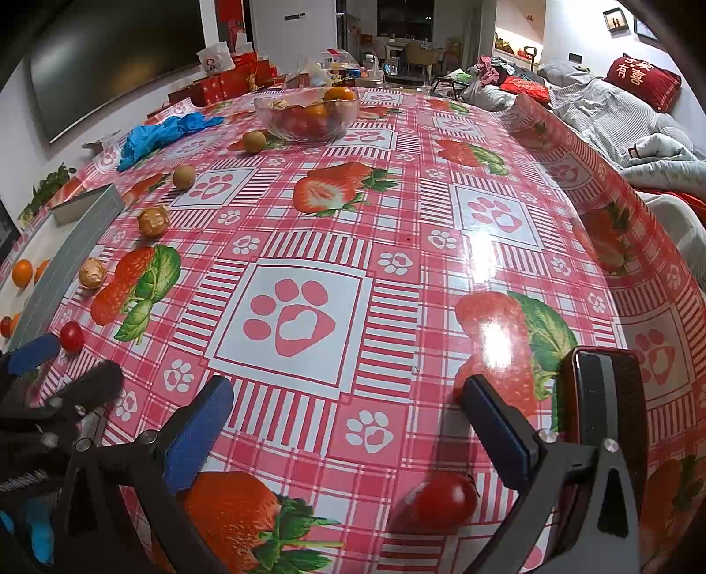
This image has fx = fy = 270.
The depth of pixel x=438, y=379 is 4.5 inches.
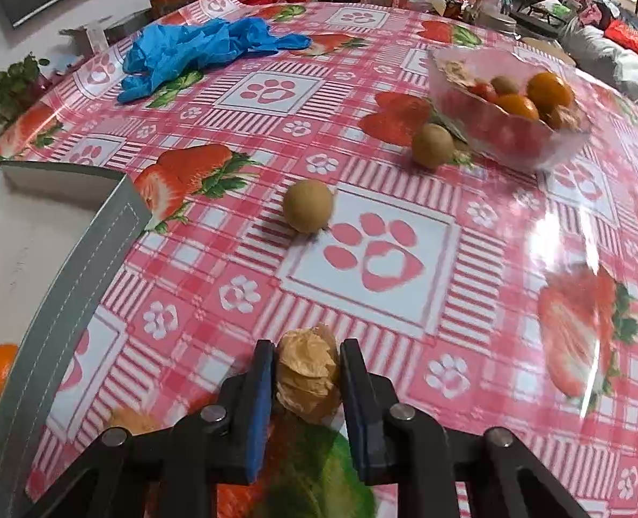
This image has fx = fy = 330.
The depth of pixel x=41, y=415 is 4.2 inches.
